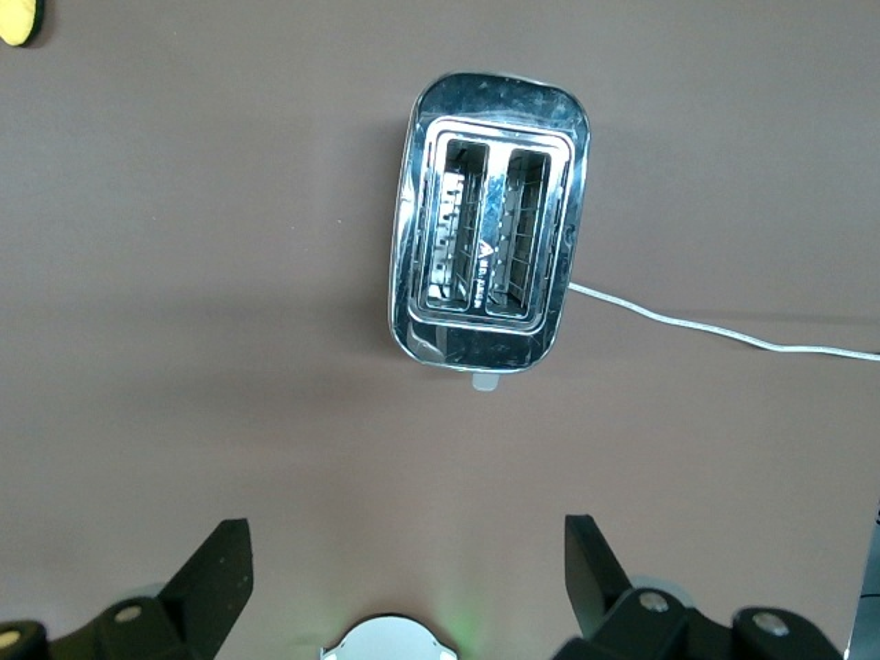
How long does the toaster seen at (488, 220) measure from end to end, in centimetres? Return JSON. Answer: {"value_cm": 24.5}
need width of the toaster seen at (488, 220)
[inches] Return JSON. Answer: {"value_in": 6.0}
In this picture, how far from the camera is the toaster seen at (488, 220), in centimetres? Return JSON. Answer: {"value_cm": 45.6}
